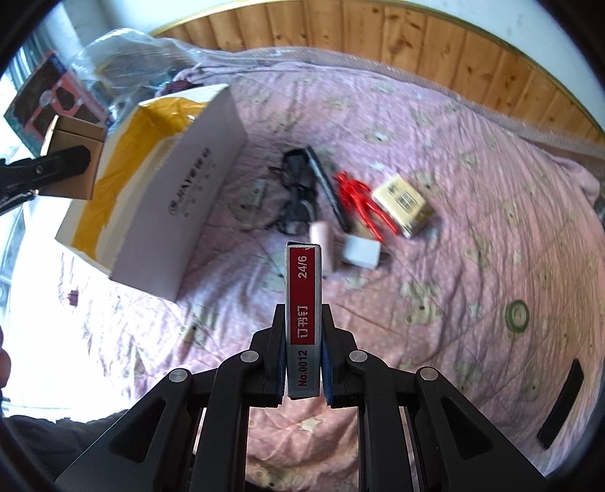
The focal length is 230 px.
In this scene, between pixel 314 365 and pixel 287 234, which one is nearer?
pixel 314 365

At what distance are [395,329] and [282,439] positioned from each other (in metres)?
0.18

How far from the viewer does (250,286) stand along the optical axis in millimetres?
281

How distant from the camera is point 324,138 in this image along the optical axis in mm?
362

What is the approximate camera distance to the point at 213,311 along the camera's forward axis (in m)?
0.27

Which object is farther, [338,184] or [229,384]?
[338,184]

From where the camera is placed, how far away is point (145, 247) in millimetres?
215

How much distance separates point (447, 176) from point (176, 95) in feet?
1.56

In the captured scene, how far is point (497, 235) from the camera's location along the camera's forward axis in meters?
0.27

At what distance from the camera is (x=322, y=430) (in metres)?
0.20

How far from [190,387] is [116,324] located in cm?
34.5

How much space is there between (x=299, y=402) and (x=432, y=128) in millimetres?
503

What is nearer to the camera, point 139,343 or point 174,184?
point 174,184

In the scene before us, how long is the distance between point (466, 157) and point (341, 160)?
0.25m

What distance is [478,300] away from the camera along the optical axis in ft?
0.78

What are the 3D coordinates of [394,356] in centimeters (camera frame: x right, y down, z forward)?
(10.7, 11.9, 22.8)

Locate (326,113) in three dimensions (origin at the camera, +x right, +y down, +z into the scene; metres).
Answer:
(0.051, -0.263, 0.391)

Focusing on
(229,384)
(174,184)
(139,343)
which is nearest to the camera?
(229,384)

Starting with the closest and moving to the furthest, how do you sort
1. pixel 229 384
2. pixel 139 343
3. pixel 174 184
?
pixel 229 384 < pixel 174 184 < pixel 139 343

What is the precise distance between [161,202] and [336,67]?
52.2 centimetres

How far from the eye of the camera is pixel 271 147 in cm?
36.6

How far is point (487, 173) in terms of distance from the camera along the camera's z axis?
12.20 inches

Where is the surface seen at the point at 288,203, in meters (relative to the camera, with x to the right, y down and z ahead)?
(-0.016, -0.066, 0.319)
